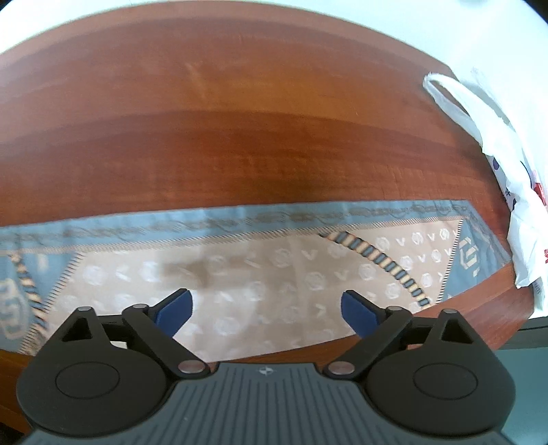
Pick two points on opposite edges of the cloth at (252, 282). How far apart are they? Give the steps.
Physical size ~ 12.6 cm
Endpoints: (248, 206), (257, 354)
Size in the image = sqrt((257 - 248)**2 + (354 - 206)**2) = 148 px
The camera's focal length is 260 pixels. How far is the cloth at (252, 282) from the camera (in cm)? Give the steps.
Depth = focal length * physical size / size in the image = 260 * 12.6 / 148 = 22.1 cm
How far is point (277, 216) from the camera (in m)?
0.23
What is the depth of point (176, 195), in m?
0.21
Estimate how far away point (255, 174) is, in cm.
23.6
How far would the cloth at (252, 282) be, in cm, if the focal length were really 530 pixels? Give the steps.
Depth = focal length * physical size / size in the image = 530 * 12.6 / 148 = 45.1 cm
